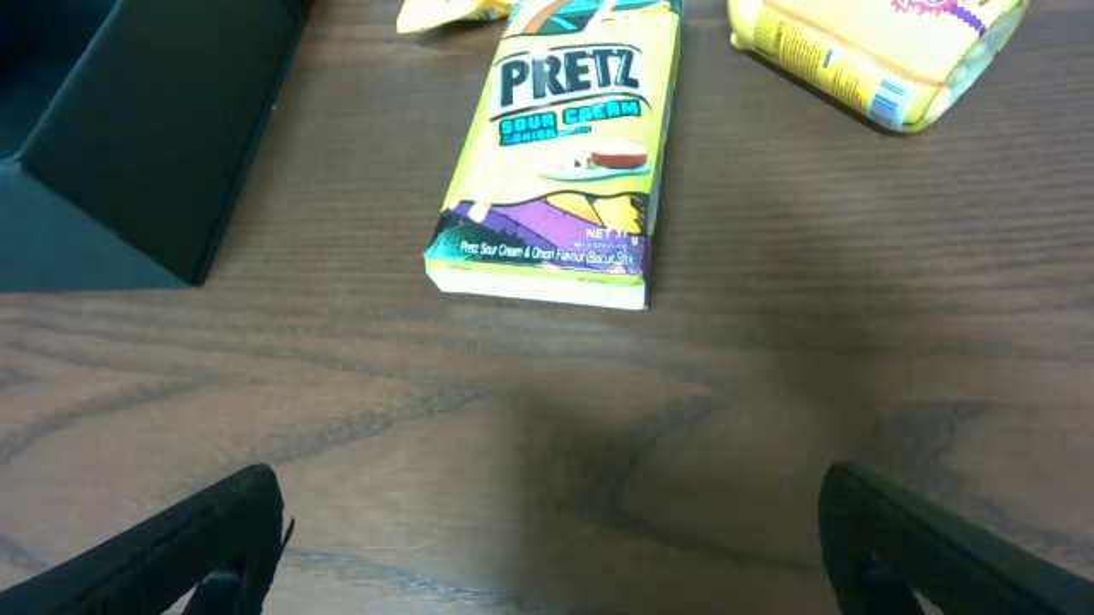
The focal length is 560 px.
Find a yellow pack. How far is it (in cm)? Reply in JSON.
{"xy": [549, 212], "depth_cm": 18.9}
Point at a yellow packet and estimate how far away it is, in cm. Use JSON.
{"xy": [894, 53], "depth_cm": 19.4}
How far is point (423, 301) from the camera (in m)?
0.213
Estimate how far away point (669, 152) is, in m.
0.231
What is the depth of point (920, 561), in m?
0.069
